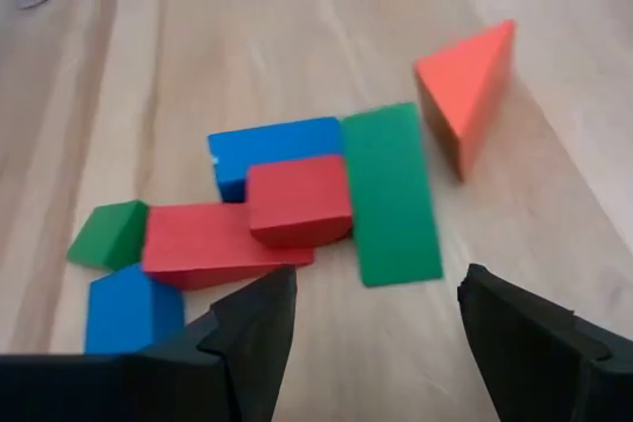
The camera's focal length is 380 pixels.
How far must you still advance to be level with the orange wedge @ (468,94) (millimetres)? ~43 mm
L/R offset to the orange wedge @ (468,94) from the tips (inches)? 1.3 in to the right
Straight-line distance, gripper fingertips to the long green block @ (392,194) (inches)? ~1.6 in
